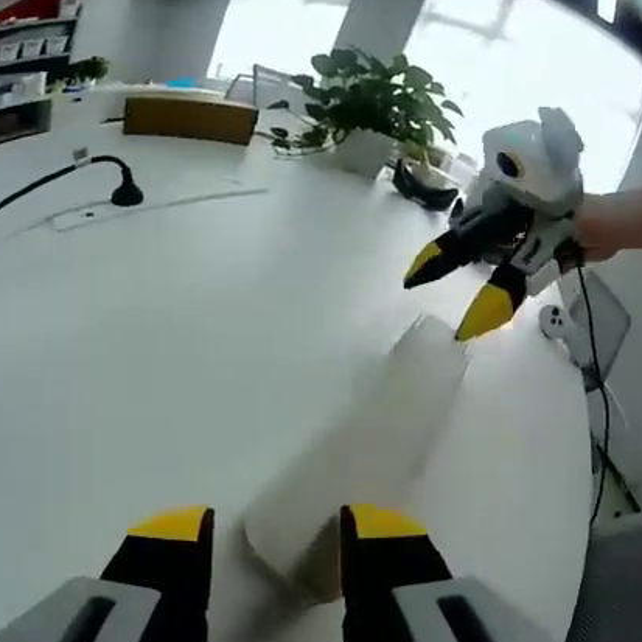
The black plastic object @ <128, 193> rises 2 cm from the tabletop.
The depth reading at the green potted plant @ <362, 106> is 60 cm.
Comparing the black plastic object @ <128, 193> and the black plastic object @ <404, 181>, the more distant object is the black plastic object @ <404, 181>.
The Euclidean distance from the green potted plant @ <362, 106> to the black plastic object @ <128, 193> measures 62 cm.
